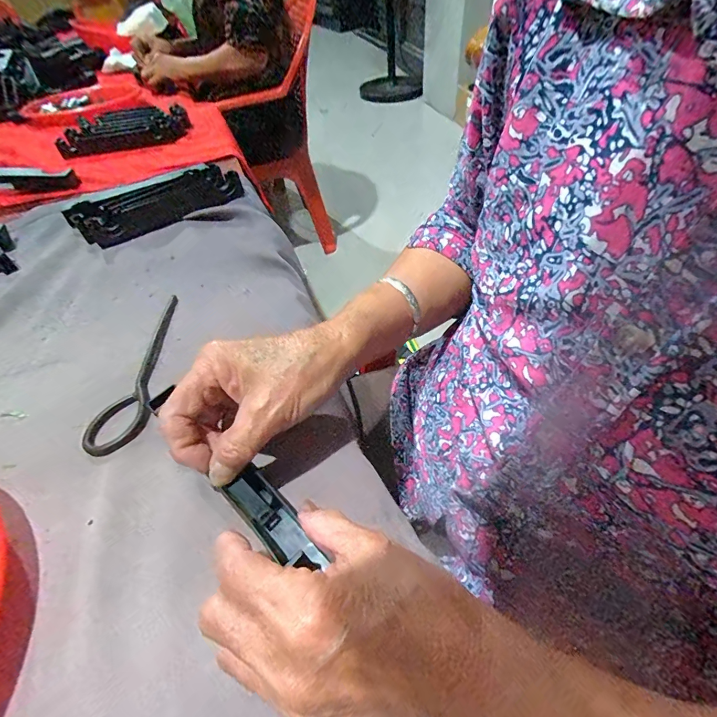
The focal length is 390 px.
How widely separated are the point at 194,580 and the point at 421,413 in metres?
0.214

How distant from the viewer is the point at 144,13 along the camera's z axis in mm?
1434

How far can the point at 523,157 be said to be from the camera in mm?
209

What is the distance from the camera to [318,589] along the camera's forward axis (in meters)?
0.156

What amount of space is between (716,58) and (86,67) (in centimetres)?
158.4

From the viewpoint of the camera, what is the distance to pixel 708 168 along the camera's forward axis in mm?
128

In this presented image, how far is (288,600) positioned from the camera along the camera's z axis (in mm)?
151

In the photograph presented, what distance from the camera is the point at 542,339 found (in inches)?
8.48

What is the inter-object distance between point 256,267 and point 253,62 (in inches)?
33.57

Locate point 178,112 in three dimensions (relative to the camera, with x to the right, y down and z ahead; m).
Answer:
(-0.350, -0.478, 0.765)

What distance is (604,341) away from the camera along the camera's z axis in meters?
0.171

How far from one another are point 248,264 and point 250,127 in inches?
31.34

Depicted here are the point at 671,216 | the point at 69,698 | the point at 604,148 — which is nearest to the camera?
the point at 671,216

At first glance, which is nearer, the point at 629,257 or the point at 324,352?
the point at 629,257

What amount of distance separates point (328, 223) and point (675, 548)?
1.402 metres

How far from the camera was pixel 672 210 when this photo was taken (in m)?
0.139

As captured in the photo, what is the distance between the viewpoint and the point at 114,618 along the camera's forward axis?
21.8 cm

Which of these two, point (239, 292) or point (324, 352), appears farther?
point (239, 292)

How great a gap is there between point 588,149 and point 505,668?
0.217 m

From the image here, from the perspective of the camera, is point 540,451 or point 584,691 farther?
point 540,451

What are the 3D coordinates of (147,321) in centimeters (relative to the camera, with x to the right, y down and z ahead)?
(-21.2, -3.7, 39.6)

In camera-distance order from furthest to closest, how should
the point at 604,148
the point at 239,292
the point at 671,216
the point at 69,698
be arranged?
the point at 239,292
the point at 69,698
the point at 604,148
the point at 671,216

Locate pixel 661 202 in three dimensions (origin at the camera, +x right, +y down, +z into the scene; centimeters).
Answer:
(10.9, -5.6, 14.2)
